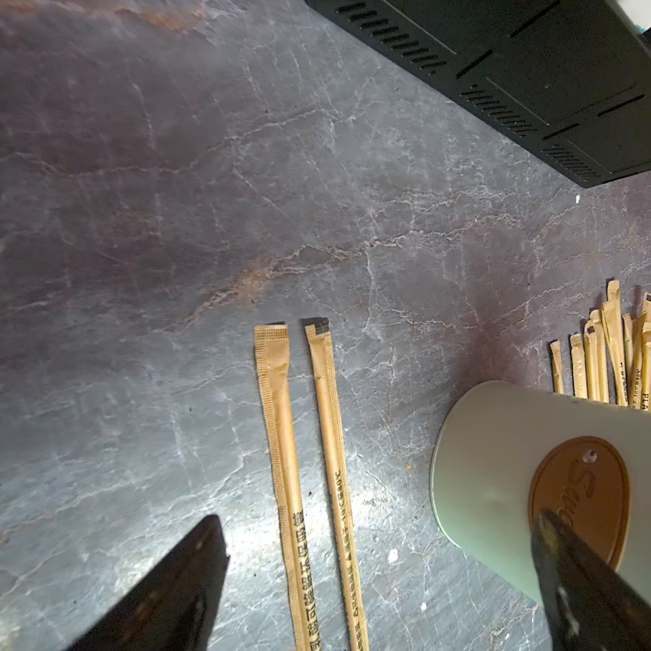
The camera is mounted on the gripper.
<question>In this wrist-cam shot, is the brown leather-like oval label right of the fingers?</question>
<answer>Yep.</answer>
